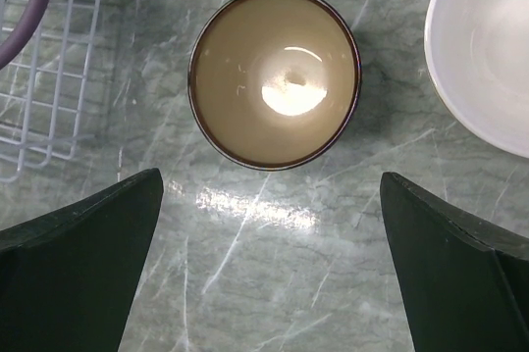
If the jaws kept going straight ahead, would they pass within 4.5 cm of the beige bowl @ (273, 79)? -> no
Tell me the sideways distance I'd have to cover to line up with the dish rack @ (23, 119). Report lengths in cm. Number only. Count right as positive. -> -25.6
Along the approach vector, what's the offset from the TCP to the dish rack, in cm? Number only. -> 17.2
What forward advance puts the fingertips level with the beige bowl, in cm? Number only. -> 13.5
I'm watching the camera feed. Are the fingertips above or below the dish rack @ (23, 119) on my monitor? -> below
